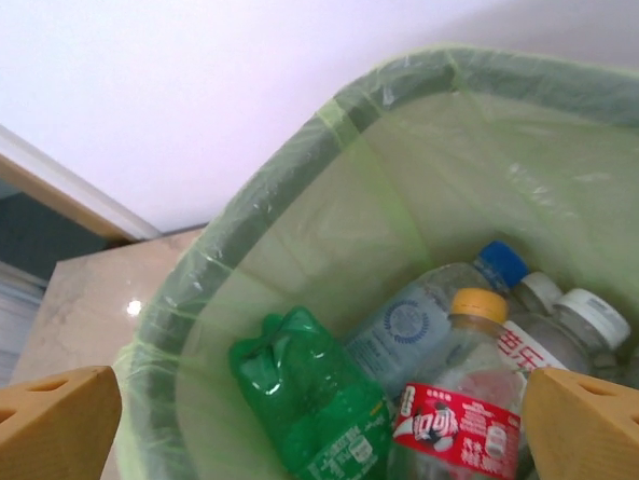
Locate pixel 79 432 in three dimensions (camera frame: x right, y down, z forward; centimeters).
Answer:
(-4.6, 3.6, 8.0)

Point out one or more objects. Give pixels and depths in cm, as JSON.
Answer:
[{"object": "crushed green bottle", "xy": [320, 409], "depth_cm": 23.7}]

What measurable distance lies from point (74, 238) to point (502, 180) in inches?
32.77

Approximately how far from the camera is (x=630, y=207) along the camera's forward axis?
19.8 cm

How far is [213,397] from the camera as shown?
0.739 feet

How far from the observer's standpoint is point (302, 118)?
50.8 cm

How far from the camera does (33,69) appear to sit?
1.554ft

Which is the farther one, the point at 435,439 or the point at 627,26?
the point at 627,26

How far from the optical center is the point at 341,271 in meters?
0.287

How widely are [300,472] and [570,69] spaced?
23.3cm

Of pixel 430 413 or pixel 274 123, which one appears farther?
pixel 274 123

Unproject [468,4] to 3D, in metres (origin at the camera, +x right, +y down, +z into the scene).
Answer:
(0.132, -0.208, 0.370)

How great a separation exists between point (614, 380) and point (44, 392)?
303 millimetres

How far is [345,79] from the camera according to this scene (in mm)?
453

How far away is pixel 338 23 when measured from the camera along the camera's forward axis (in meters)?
0.397

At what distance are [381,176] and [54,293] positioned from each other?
31.53 inches

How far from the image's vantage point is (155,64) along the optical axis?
17.87 inches

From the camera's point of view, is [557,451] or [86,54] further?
[86,54]
